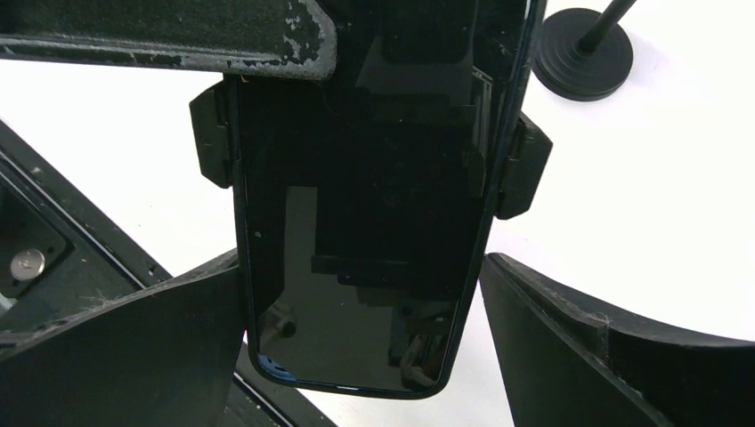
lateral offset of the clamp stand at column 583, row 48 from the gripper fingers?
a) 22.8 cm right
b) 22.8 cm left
a
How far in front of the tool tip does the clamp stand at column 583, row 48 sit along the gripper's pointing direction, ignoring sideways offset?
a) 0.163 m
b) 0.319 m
b
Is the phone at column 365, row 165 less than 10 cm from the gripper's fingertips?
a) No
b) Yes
b
